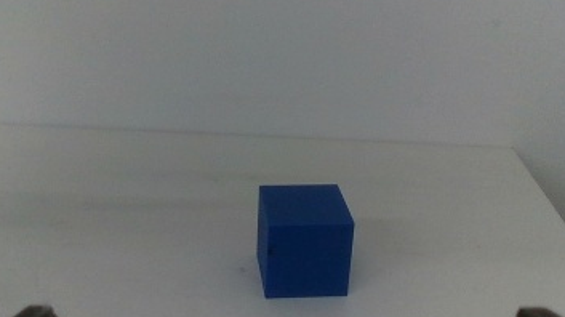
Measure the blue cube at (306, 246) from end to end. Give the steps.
Actual span ≈ 6.9 cm
Edges: (306, 184), (306, 296)
Apparent span = 296 − 184 = 112 px
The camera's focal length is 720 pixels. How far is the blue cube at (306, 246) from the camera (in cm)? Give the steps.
Distance = focal length × actual span / apparent span = 720 × 6.9 / 112 = 44.4 cm
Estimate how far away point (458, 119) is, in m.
0.649
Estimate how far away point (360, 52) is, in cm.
63.0
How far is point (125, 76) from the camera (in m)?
0.654
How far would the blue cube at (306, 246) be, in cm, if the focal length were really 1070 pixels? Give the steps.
Distance = focal length × actual span / apparent span = 1070 × 6.9 / 112 = 65.9 cm
